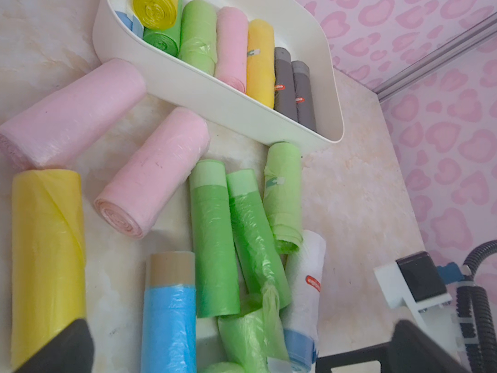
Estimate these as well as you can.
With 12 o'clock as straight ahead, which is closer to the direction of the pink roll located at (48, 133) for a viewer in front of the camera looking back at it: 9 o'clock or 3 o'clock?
3 o'clock.
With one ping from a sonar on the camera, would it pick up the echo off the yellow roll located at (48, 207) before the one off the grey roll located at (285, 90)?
Yes.
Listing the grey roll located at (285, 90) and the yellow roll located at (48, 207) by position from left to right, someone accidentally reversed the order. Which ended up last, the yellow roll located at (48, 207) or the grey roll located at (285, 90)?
The yellow roll.
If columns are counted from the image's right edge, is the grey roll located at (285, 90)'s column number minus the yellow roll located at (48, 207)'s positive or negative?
Negative.
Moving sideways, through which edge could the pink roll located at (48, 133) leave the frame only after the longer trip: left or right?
Right.
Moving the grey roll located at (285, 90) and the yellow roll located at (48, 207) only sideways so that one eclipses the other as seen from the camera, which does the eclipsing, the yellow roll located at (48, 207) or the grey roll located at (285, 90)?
The yellow roll.
